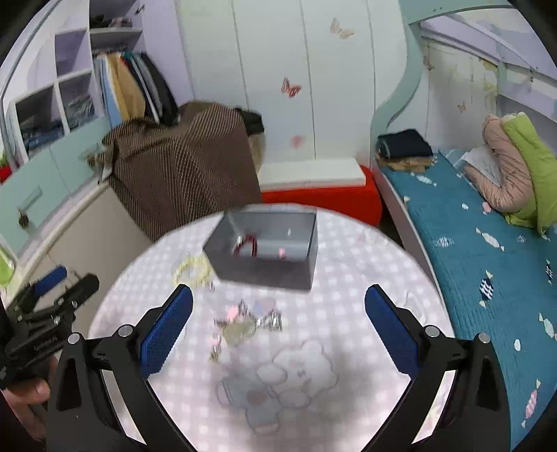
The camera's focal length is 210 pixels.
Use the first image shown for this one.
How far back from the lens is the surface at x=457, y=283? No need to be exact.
19 inches

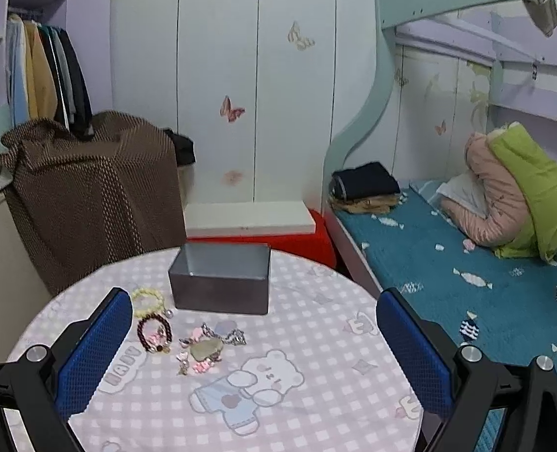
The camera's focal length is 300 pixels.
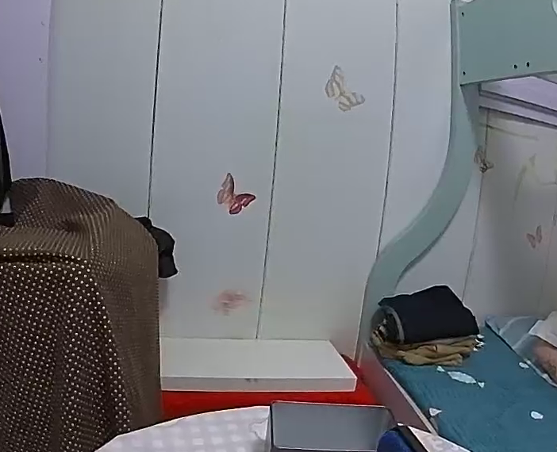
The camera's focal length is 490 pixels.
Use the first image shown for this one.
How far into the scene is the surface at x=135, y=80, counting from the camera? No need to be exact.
29 inches

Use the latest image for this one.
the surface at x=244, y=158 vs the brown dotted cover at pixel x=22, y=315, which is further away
the surface at x=244, y=158

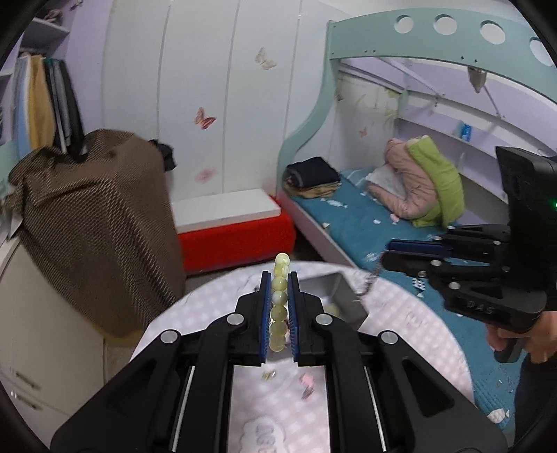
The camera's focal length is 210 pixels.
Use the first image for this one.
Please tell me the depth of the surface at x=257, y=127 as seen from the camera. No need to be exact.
45 inches

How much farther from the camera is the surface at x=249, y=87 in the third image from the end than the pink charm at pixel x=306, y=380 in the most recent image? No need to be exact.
45 inches

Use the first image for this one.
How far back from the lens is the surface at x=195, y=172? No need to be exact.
26 inches

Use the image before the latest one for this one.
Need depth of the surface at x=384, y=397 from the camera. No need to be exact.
57 inches

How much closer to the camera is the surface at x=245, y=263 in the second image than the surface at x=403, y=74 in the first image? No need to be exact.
18 inches

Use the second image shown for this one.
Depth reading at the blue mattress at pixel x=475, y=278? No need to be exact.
37 inches

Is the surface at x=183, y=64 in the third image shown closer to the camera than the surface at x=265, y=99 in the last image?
nope

